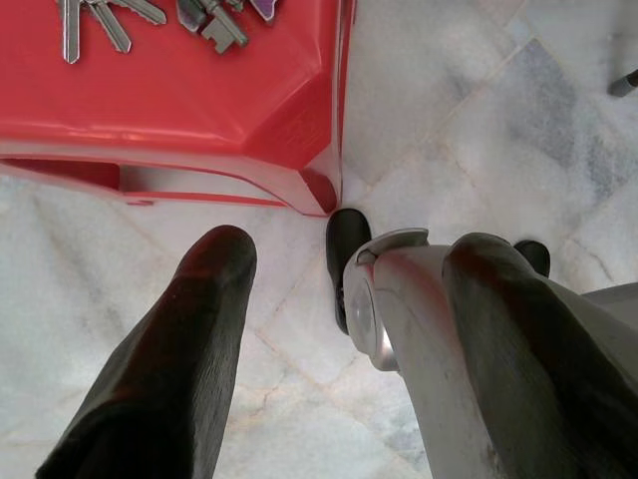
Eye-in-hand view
From where the picture was taken, the point at x=378, y=73 is about 0.60 m away.
The point at x=388, y=30 has a depth from the camera of 0.60 m.
The point at x=369, y=431 is at a depth of 0.66 m.
Checking the point at x=44, y=337 against the point at x=472, y=377, the one with less depth is the point at x=472, y=377.
Measured from the camera, the point at x=289, y=352 is 0.64 m away.
From the point at x=547, y=164 to the point at x=289, y=352 it is 0.50 m.
